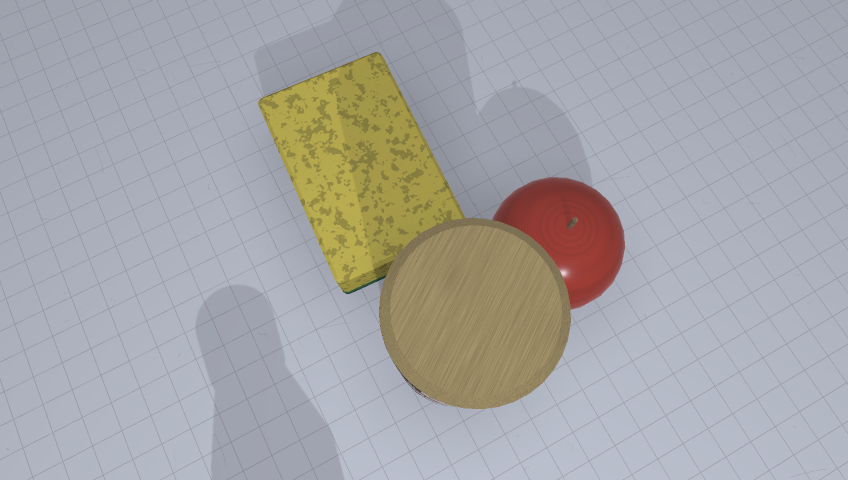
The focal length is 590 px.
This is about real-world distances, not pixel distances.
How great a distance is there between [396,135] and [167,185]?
0.138 m

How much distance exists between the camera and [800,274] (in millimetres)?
327

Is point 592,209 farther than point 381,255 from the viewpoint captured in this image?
No

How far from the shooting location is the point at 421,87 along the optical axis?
35.6 centimetres

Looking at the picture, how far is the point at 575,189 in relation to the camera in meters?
0.278

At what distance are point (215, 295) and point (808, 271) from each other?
329mm

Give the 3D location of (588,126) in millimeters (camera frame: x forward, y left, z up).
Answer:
(350, -98, 68)

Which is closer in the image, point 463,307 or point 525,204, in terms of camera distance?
point 463,307

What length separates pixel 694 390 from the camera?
1.016ft

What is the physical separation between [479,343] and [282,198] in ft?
0.600

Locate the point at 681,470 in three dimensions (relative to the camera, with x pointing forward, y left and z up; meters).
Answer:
(0.299, -0.131, -0.118)

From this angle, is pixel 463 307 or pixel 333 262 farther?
pixel 333 262

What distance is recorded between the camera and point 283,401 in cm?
30.6

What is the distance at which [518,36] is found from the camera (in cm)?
36.6

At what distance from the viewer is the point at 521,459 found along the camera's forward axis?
300 mm

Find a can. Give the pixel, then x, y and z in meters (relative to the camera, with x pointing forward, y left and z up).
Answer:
(474, 314), at (0.197, -0.017, -0.025)

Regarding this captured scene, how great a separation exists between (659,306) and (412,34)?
0.716ft

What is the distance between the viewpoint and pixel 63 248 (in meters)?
0.327
